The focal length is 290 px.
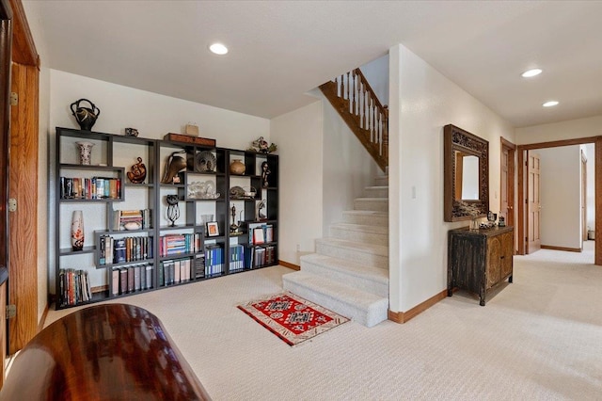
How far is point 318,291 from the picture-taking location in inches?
116

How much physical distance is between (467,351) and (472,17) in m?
2.41

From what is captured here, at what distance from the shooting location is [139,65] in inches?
114

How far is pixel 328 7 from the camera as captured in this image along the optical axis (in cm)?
202

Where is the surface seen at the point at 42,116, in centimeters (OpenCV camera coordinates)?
(-226, -74, 256)

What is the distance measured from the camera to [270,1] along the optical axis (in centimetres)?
197

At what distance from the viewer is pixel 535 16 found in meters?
2.13

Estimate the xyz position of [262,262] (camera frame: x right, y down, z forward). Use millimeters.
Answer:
(-579, 936, 4438)

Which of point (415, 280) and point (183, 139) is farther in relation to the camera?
point (183, 139)

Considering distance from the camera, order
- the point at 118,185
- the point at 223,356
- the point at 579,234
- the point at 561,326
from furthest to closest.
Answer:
the point at 579,234, the point at 118,185, the point at 561,326, the point at 223,356

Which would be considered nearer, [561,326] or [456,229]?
[561,326]

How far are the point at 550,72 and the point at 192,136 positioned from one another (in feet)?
13.4

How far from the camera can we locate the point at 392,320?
102 inches

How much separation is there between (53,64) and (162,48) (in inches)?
50.0

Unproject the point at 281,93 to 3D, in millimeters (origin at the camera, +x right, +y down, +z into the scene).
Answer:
(-243, -1344, 3676)

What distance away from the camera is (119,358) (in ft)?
2.64

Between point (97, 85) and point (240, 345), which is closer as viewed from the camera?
point (240, 345)

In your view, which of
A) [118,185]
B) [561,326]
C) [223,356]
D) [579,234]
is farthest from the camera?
[579,234]

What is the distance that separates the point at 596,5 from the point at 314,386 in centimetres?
313

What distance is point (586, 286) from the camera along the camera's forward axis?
356 cm

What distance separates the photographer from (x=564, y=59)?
2791 mm

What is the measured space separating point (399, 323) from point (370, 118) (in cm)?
324

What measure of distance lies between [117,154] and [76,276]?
1381mm
